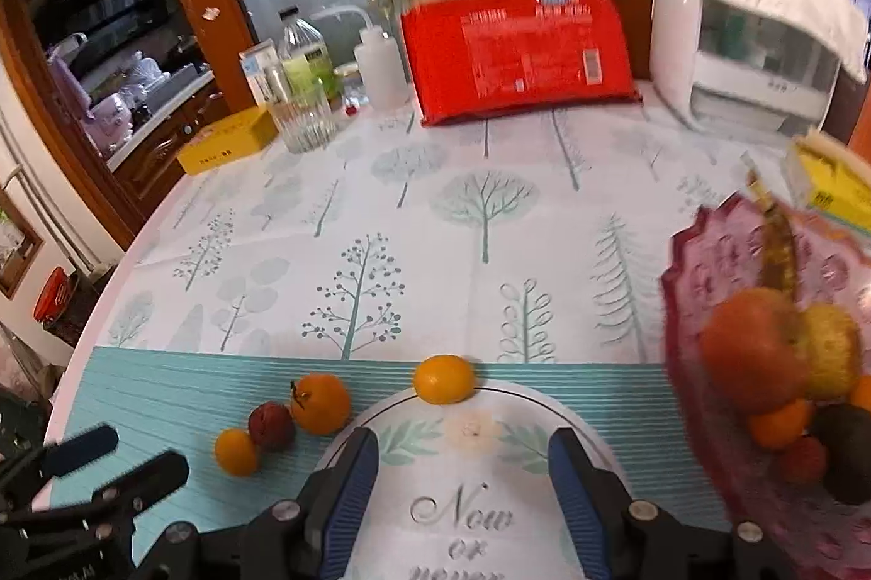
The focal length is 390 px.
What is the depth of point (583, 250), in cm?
29.2
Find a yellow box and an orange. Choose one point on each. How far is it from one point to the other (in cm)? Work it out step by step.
Yellow box: at (246, 133), depth ≈ 45.6 cm
Orange: at (320, 400), depth ≈ 21.7 cm
Difference in the image plane ≈ 42.0 cm
Depth difference = 45.6 - 21.7 = 23.9 cm
Distance = sqrt(difference in the image plane^2 + depth difference^2) = sqrt(42.0^2 + 23.9^2) = 48.3 cm
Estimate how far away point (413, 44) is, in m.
0.346
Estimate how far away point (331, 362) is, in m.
0.266
